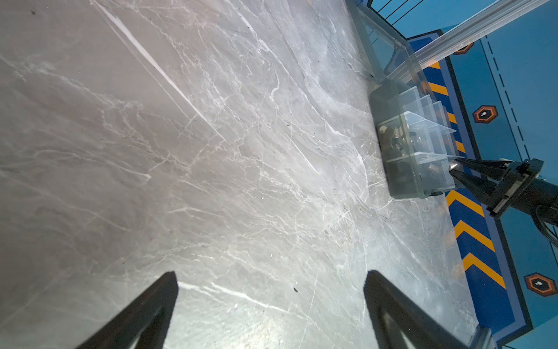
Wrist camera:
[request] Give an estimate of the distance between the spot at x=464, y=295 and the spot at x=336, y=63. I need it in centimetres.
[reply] 56.9
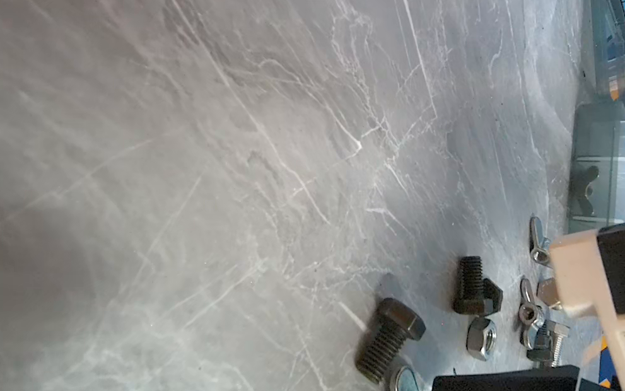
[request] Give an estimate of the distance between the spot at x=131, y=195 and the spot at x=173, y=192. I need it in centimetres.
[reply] 1.1
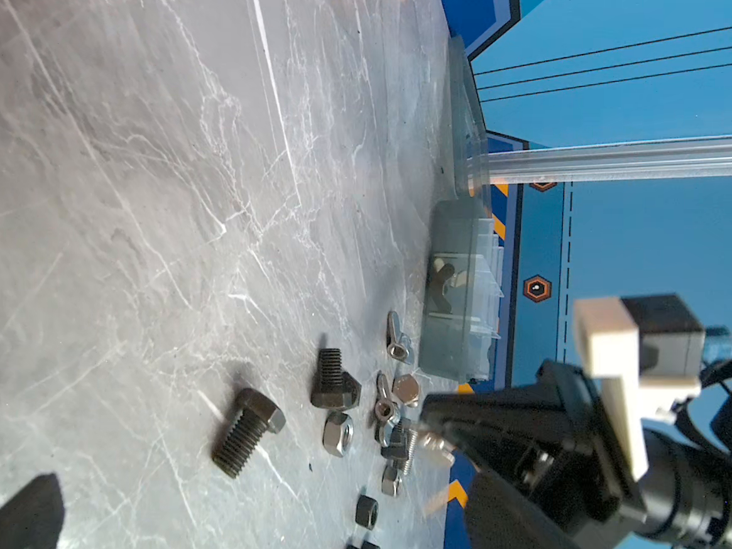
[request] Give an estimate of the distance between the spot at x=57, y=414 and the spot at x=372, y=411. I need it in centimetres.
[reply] 29.2
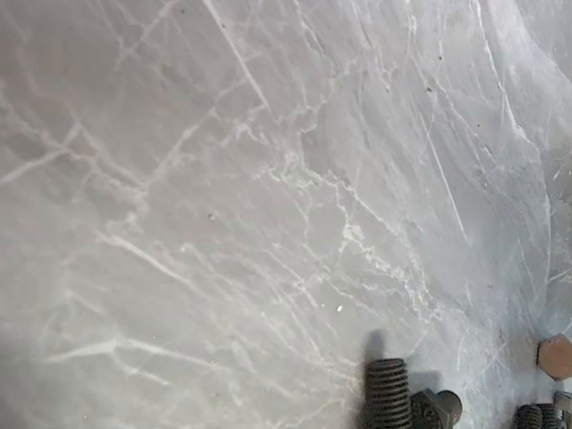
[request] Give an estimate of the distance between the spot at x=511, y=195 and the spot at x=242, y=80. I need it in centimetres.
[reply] 17.8
